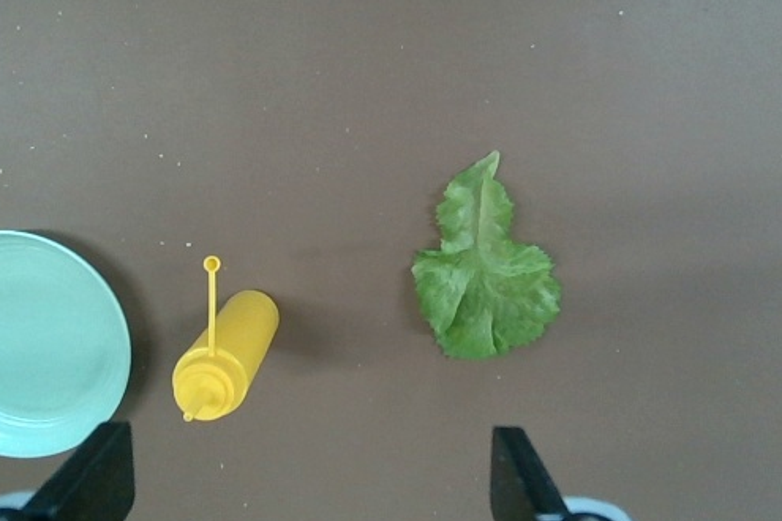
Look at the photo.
To keep the yellow squeeze bottle near (225, 356) from colliding with the ruffled green lettuce leaf near (484, 272), which sideways direction in the image should it not be moved, right or left? -> right
From which side of the photo should a sideways-moving cover start so that the ruffled green lettuce leaf near (484, 272) stays visible longer than the yellow squeeze bottle near (225, 356), left or right? -> left
